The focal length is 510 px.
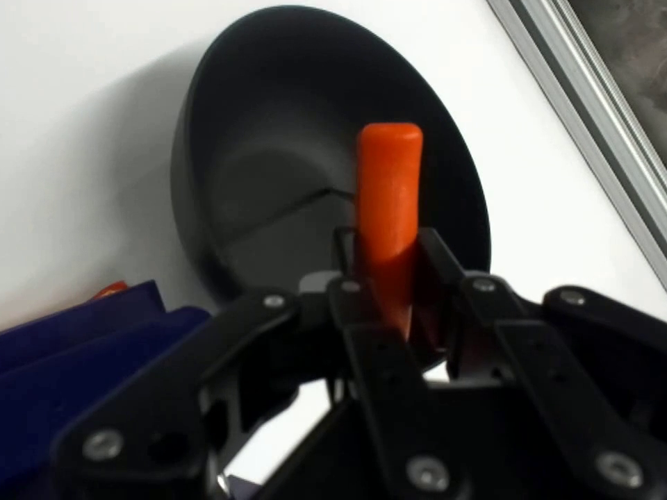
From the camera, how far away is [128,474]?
0.071 m

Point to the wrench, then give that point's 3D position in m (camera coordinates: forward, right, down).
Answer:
(390, 174), at (0.147, 0.016, -0.022)

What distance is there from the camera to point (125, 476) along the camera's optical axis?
7.0 centimetres

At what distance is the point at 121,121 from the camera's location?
238mm

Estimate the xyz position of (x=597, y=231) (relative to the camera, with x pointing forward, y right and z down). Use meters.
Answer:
(0.454, 0.228, -0.016)

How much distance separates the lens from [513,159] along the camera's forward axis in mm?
403

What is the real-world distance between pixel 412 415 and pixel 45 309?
0.180 m

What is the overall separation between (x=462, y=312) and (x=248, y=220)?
0.535 feet

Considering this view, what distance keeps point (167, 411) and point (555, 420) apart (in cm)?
6.0

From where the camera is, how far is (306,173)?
0.289 metres

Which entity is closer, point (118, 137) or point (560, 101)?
point (118, 137)

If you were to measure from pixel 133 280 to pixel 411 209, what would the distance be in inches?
5.29

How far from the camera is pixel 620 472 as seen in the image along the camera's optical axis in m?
0.069

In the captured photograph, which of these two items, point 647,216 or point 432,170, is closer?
point 432,170

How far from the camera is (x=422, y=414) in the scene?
7.7 cm

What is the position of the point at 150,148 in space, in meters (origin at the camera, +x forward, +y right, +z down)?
(0.243, -0.089, -0.049)

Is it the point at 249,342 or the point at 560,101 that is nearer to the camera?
the point at 249,342

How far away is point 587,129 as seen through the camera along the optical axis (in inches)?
18.22
